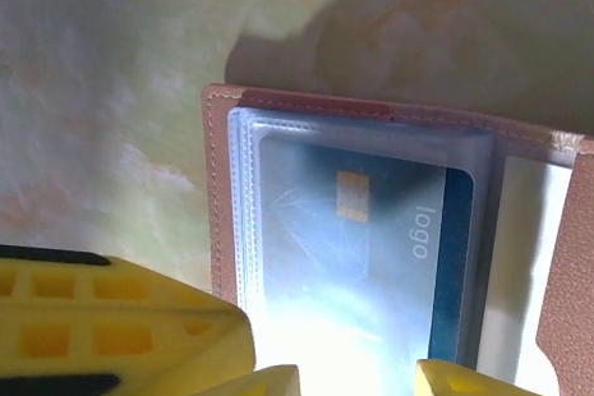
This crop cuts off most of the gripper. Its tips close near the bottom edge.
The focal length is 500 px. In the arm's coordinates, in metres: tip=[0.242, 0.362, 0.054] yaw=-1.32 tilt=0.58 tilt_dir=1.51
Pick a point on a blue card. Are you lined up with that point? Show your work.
Blue card: at (359, 229)
Going straight down, the gripper lands at: (410, 329)
Offset right in the picture ≈ -0.012 m
Offset up in the picture ≈ 0.022 m
Picture right, in the arm's axes = (cos(yaw), sin(yaw)) = (cos(-1.32), sin(-1.32)) = (0.248, -0.969)
Picture up, in the arm's axes = (-sin(yaw), cos(yaw)) = (0.969, 0.248)
Move = offset right × picture right + offset up × picture up = -0.012 × (0.248, -0.969) + 0.022 × (0.969, 0.248) = (0.018, 0.017) m
Goal = tip + move = (0.242, 0.362) + (0.018, 0.017) = (0.260, 0.379) m
Distance to move = √(0.018² + 0.017²) = 0.025 m
Lined up (within 0.02 m)? 0.025 ≥ 0.02, so no
